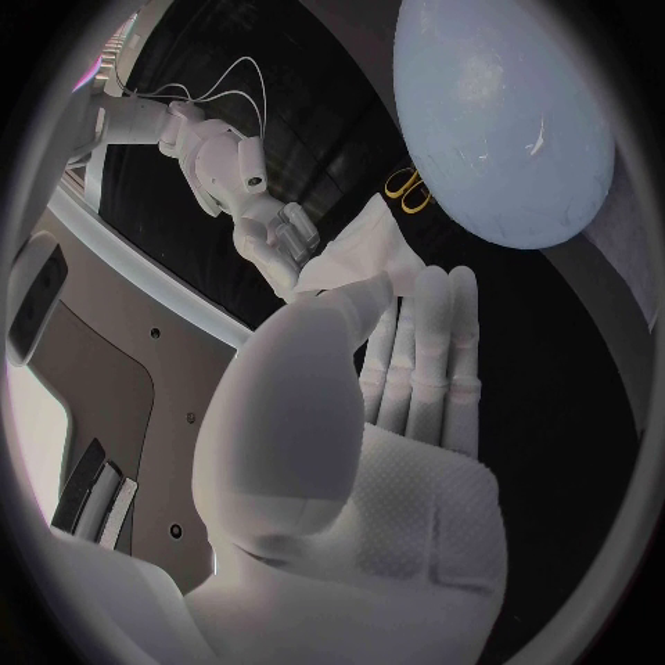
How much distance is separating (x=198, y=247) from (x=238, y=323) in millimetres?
626

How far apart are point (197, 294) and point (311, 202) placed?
1.062 m

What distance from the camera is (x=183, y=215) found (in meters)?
0.904

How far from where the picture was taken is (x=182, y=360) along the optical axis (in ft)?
3.469

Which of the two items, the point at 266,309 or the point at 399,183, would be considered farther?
the point at 266,309

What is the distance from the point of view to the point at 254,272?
1267 mm

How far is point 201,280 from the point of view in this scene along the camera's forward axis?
1.226 metres

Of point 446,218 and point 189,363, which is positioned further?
point 189,363

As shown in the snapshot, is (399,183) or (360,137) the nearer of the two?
(399,183)

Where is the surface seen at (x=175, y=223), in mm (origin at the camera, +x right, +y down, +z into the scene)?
(-1082, -601, 919)

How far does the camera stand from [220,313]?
1405mm

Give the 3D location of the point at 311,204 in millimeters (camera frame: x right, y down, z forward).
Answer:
(-147, -653, 1069)

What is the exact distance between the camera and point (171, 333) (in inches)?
41.03

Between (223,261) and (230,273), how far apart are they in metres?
0.098

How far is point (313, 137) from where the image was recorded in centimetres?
81.8

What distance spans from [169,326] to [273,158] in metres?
1.145

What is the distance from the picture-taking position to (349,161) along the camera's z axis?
3.010ft

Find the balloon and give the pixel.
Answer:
(506, 117)

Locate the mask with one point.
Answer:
[365,255]
